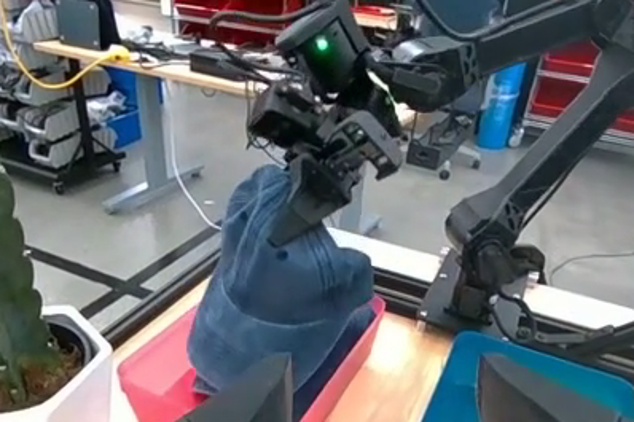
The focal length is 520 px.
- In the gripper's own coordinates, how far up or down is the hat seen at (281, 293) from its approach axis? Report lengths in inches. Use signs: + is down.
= 4.0
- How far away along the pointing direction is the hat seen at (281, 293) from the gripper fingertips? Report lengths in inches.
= 12.7
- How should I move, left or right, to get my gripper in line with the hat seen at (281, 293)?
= left
